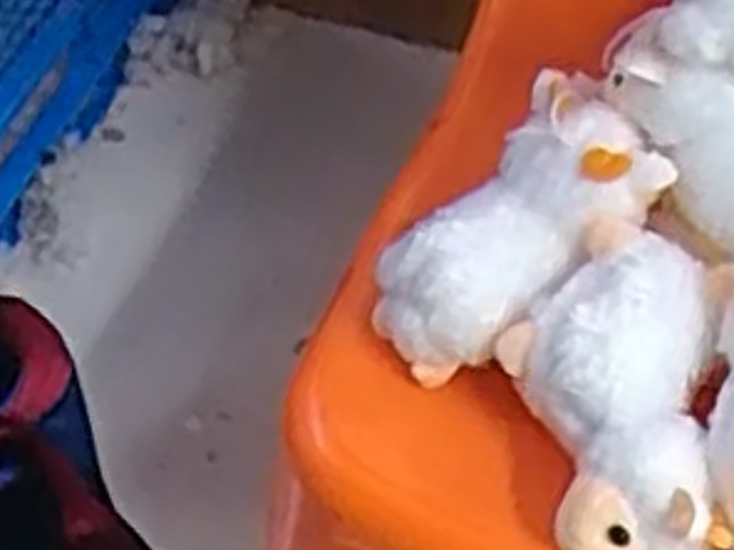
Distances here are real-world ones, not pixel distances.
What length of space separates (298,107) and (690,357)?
57.7 cm

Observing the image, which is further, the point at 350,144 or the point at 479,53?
the point at 350,144

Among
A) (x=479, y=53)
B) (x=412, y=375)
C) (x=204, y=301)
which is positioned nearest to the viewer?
(x=412, y=375)

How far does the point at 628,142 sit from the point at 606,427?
0.371 ft

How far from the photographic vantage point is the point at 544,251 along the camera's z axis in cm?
54.9

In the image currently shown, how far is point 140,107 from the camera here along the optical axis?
1078 millimetres

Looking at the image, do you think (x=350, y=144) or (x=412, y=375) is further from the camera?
(x=350, y=144)

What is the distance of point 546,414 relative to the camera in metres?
0.54

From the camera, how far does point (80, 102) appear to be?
3.369 feet

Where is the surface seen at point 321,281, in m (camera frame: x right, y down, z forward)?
(-0.031, 0.004, 0.989)

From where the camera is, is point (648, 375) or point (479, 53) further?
point (479, 53)

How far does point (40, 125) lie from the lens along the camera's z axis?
3.320 ft

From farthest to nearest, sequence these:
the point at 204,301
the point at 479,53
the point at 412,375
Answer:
the point at 204,301 → the point at 479,53 → the point at 412,375

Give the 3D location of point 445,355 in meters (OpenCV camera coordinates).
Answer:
(0.030, 0.031, 0.564)

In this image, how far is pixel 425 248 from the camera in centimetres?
55.4

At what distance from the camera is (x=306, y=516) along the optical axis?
1.952 ft

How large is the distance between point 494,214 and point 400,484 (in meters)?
0.11

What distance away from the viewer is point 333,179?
102.7cm

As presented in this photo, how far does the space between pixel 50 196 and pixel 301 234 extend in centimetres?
17.8

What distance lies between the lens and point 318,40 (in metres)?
1.11

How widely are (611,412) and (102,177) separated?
24.38 inches

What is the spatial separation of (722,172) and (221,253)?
1.743 feet

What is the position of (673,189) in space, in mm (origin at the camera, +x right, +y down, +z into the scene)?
(118, -33, 565)
